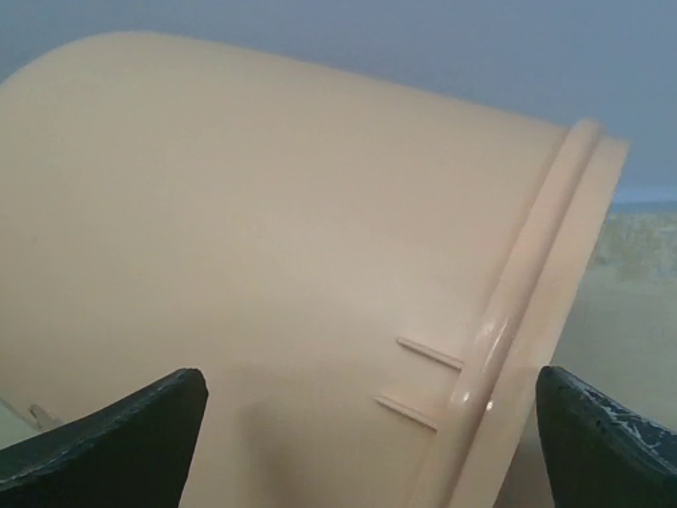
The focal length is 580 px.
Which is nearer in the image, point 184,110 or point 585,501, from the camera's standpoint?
point 585,501

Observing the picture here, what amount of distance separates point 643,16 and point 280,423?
403 millimetres

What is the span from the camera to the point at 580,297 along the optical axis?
1.437 feet

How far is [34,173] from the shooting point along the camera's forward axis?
0.203m

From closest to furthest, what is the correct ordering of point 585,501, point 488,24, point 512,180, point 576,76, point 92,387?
point 585,501
point 512,180
point 92,387
point 488,24
point 576,76

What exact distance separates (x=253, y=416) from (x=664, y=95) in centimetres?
44.2

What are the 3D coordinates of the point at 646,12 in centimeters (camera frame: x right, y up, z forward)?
(22.0, 17.3, 40.1)

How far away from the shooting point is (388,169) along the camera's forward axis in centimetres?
16.9

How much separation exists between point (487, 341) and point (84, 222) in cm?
12.9

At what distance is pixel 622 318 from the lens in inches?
16.71

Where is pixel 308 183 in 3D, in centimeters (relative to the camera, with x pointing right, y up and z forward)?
(-0.8, 2.0, 17.2)

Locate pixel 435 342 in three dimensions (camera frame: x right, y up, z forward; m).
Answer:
(0.025, -0.022, 0.145)

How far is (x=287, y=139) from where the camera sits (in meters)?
0.181

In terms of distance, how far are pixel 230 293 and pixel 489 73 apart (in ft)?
1.079

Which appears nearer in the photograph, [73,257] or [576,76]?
[73,257]

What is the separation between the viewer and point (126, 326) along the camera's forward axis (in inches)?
7.03

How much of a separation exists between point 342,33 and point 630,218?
302mm

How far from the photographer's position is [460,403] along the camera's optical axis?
13.9 centimetres

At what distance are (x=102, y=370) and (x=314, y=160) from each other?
0.091 m

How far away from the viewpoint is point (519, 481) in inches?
13.36

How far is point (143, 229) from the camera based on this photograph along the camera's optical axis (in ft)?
0.592

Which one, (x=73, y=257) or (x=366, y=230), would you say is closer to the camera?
(x=366, y=230)

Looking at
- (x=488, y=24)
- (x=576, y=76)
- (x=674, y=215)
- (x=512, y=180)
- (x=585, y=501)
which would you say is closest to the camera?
(x=585, y=501)
